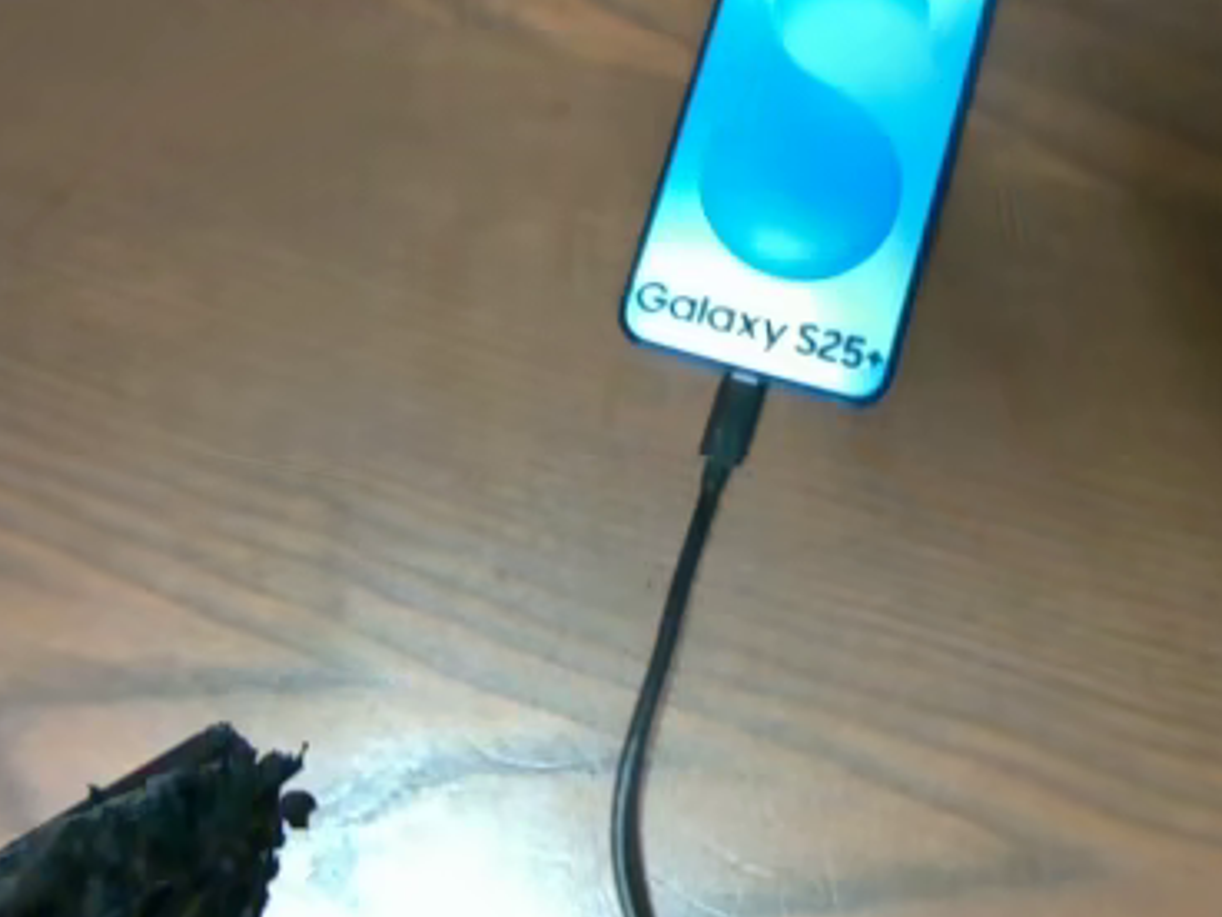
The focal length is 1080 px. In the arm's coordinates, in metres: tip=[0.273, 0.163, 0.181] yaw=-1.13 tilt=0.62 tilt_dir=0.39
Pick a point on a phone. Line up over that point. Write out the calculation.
Phone: pixel (801, 181)
Spot straight below the gripper: (747, 682)
Gap right in the image ≈ 0.013 m
Gap up in the image ≈ 0.132 m
Image right, in the arm's axes = (cos(yaw), sin(yaw)) = (cos(-1.13), sin(-1.13)) = (0.427, -0.904)
Image up, in the arm's axes = (-sin(yaw), cos(yaw)) = (0.904, 0.427)
Move = gap right × image right + gap up × image up = 0.013 × (0.427, -0.904) + 0.132 × (0.904, 0.427) = (0.125, 0.045) m
New position = tip + move = (0.273, 0.163) + (0.125, 0.045) = (0.398, 0.208) m
Distance to move = √(0.125² + 0.045²) = 0.133 m
Lined up already (within 0.02 m)? 0.133 ≥ 0.02, so no
